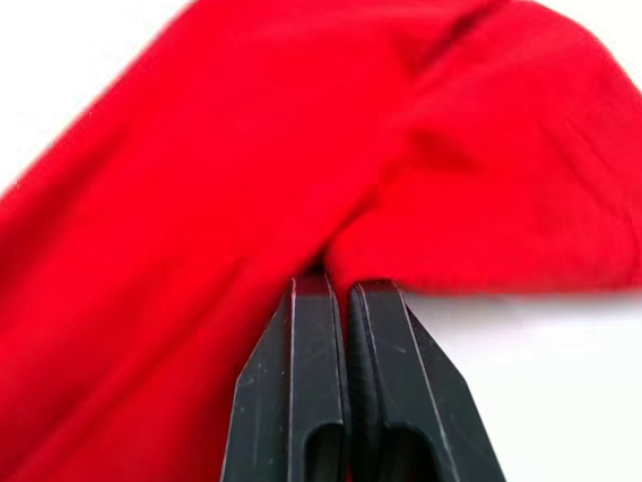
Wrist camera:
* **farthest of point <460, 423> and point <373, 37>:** point <373, 37>
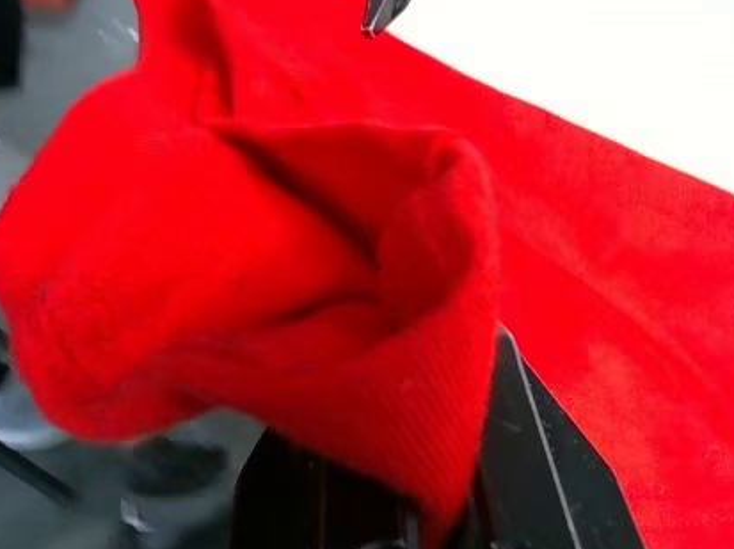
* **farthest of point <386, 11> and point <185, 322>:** point <386, 11>
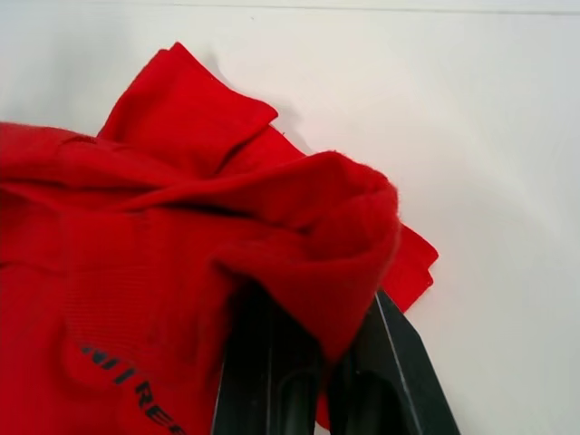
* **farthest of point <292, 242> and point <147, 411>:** point <147, 411>
